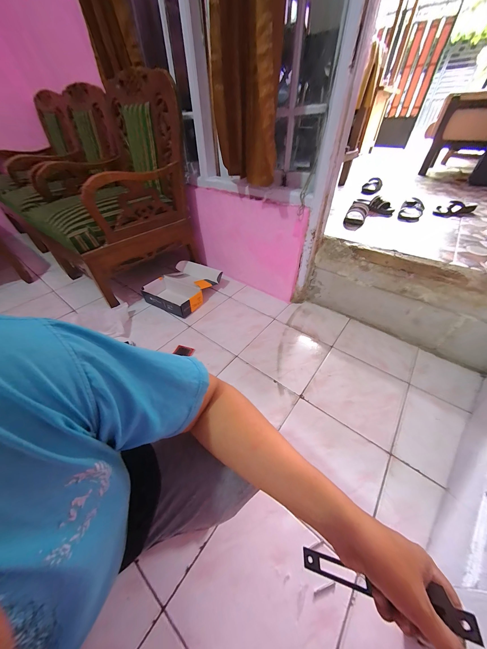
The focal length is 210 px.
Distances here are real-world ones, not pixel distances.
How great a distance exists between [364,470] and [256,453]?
536mm

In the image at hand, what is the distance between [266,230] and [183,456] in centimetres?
101.3

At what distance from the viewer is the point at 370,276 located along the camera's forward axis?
3.063ft

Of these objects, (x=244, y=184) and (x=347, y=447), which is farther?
(x=244, y=184)

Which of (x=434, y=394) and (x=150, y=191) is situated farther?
(x=150, y=191)

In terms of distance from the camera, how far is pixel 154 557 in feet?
1.675

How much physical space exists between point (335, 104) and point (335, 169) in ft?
0.594

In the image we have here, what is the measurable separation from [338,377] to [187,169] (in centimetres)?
138.8

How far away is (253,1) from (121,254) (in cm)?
95.0

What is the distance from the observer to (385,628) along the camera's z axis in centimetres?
41.6

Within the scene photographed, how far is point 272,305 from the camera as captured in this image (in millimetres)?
1184

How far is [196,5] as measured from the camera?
0.796 meters

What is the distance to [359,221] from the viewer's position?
3.711 feet

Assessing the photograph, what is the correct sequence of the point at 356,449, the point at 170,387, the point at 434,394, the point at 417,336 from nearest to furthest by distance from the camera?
the point at 170,387 → the point at 356,449 → the point at 434,394 → the point at 417,336

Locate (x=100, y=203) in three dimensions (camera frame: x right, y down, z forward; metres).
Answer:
(-0.719, -0.611, 1.080)

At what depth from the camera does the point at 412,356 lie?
925mm

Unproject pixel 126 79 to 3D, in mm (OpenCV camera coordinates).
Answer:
(-604, -1272, 1113)

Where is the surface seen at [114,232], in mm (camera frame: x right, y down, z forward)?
(-609, -435, 1010)

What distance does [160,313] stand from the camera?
3.819ft

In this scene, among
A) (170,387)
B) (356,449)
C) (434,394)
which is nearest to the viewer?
(170,387)

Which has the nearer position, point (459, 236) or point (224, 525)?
point (224, 525)

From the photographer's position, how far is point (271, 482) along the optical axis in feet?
0.888

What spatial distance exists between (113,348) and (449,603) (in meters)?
0.425
